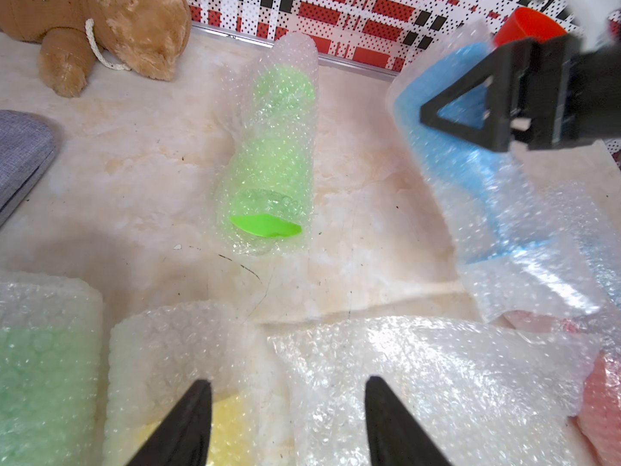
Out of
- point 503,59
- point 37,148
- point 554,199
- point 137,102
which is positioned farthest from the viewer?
point 554,199

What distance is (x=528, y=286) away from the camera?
261 mm

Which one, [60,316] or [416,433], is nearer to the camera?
[416,433]

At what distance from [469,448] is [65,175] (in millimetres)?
463

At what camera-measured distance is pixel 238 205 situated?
0.774 ft

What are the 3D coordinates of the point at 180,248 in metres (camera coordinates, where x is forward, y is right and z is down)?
(0.278, -0.129, 0.015)

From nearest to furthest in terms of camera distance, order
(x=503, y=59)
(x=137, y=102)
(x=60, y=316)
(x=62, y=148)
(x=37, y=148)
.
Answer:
(x=60, y=316) → (x=503, y=59) → (x=37, y=148) → (x=62, y=148) → (x=137, y=102)

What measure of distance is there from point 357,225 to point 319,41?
1.122 ft

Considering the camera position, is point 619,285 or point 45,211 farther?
point 619,285

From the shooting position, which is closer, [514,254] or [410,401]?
[514,254]

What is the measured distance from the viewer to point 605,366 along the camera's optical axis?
305 millimetres

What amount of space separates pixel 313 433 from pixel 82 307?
0.20 meters

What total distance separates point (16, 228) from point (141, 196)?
0.10 meters

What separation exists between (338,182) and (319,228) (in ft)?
0.23

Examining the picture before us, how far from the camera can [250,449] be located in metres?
0.18

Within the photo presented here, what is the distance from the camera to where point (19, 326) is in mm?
149

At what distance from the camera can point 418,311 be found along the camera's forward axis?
334 millimetres

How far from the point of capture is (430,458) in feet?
0.22

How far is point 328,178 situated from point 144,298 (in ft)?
0.80

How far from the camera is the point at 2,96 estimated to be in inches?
10.97

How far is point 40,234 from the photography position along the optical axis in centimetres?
24.2

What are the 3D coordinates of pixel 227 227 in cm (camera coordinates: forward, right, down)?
(29.8, -8.8, -0.6)

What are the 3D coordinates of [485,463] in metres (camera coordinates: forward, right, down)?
(0.288, 0.161, 0.201)
